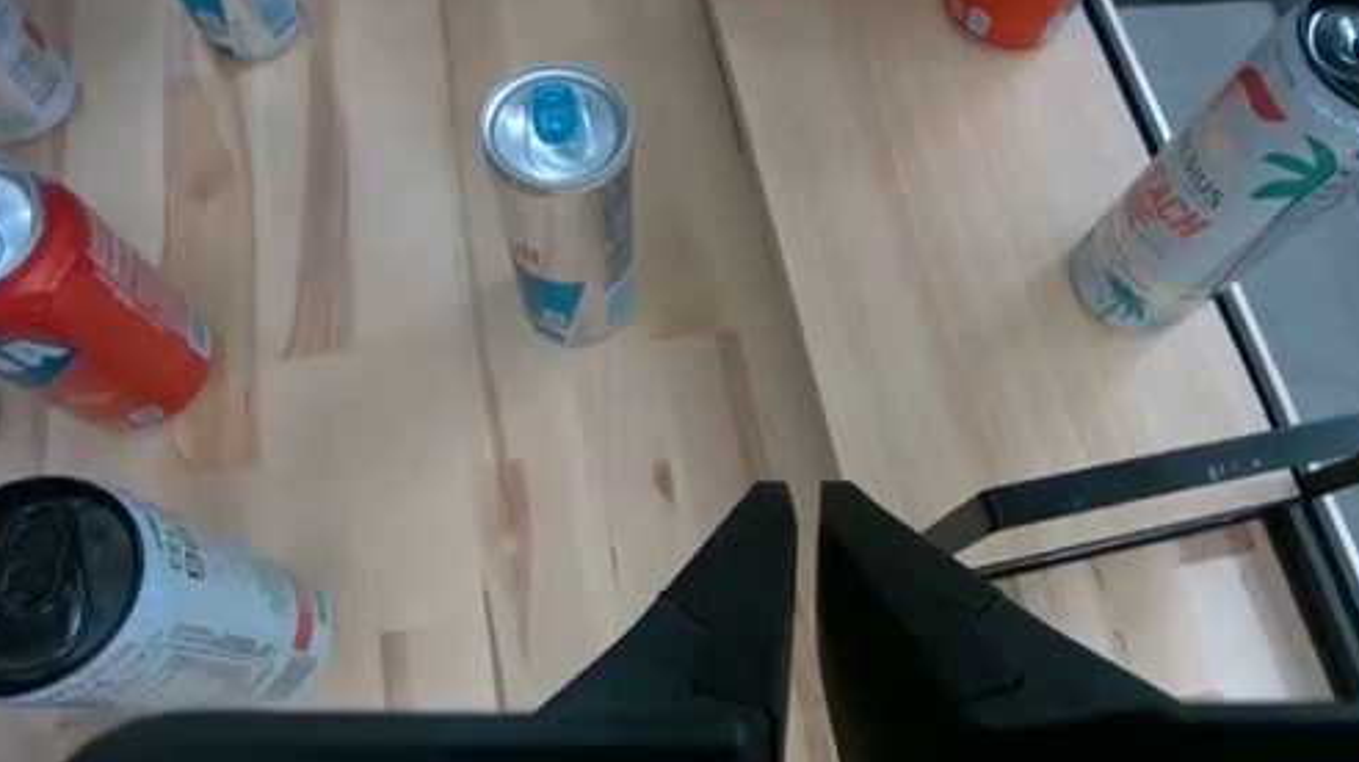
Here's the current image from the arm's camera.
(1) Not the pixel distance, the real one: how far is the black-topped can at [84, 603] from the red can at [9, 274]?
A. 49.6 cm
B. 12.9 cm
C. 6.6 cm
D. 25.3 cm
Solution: B.
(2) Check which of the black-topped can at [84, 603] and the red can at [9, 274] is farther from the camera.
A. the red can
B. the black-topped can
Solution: A.
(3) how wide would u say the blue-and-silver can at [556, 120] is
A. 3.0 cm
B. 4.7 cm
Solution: B.
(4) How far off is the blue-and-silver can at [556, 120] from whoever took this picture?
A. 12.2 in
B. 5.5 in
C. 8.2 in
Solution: A.
